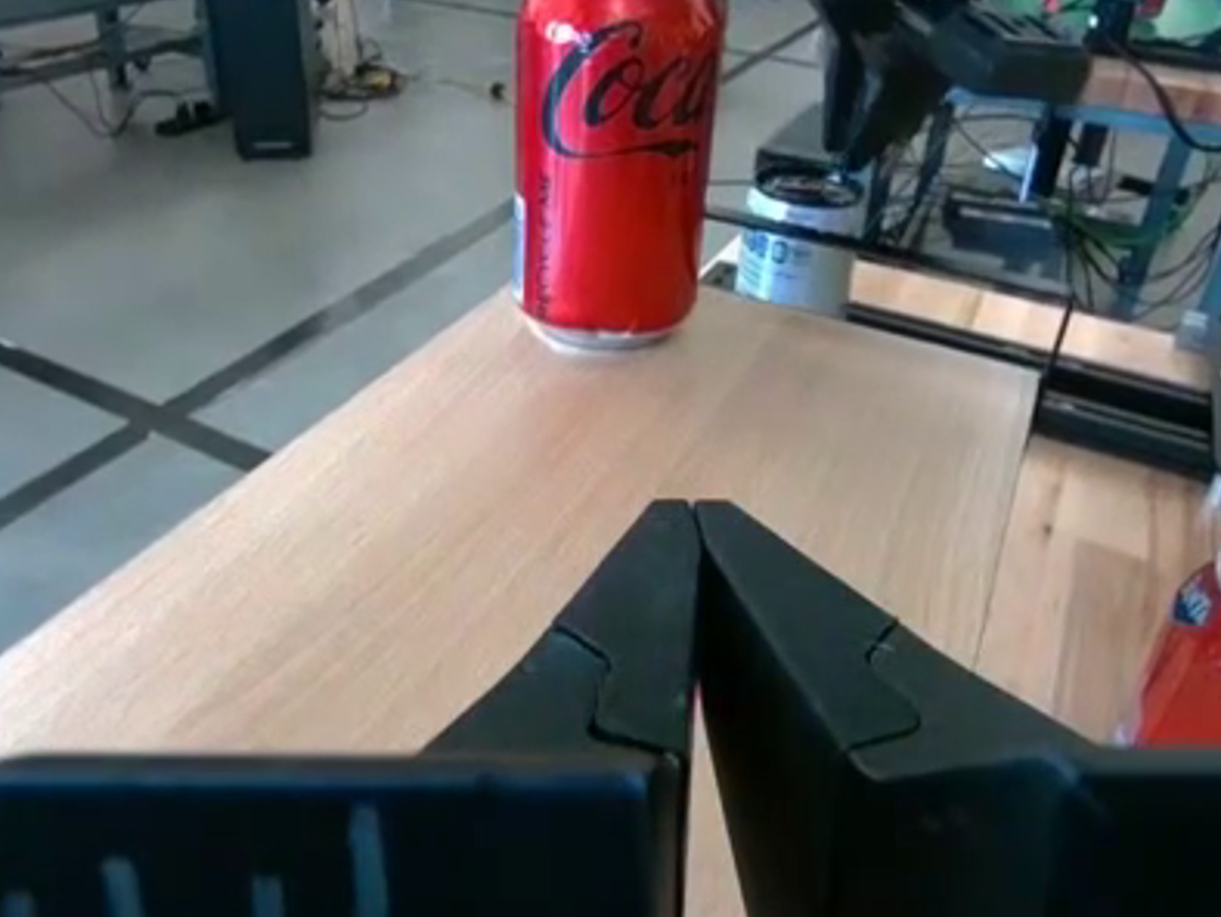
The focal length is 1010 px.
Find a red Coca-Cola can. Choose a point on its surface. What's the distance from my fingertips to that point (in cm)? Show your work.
Where the fingertips would meet: pixel (698, 551), depth ≈ 11.0 cm
Red Coca-Cola can: pixel (621, 10), depth ≈ 26.0 cm
Ahead = object depth − fingertip depth = 26.0 − 11.0 = 15.0 cm
Right of the fingertips ≈ -0.6 cm
Down from the fingertips ≈ -11.4 cm
Straight-line distance = √(ahead² + right² + down²) = √(15.0² + (-0.6)² + (-11.4)²) = 18.8 cm
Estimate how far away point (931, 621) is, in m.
0.248
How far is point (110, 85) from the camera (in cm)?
374.9
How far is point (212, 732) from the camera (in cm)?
21.0
